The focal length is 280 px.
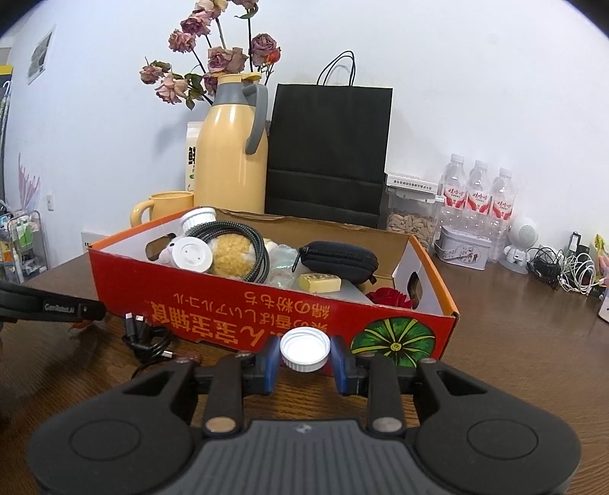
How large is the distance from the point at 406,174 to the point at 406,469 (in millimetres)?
661

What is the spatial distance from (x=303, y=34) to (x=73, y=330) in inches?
30.37

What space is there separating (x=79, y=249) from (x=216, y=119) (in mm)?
1128

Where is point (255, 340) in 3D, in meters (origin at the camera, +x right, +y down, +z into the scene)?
(-0.038, 0.049, 0.206)

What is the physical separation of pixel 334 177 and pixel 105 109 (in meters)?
0.962

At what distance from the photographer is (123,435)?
0.044 meters

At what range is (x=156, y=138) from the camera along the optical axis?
73.8 cm

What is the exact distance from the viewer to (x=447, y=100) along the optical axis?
0.506 metres

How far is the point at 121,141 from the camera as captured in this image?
2.544 ft

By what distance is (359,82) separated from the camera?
548 mm

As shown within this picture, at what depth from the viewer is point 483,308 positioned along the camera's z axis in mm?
342

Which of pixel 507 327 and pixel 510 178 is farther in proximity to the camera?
pixel 510 178

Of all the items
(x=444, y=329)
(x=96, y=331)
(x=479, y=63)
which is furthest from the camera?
(x=479, y=63)

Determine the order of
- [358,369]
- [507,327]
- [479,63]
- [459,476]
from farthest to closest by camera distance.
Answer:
1. [479,63]
2. [507,327]
3. [358,369]
4. [459,476]

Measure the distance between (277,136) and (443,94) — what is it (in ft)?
1.326

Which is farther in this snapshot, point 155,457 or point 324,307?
point 324,307

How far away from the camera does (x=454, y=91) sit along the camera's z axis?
49.0 cm

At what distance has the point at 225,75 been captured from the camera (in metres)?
0.403

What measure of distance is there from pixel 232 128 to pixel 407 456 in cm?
49.9

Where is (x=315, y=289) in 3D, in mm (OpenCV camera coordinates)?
(9, 12, 235)

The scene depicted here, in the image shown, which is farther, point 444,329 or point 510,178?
point 510,178

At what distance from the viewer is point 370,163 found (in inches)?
20.07

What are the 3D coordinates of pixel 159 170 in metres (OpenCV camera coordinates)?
(-0.467, -0.334, 0.775)
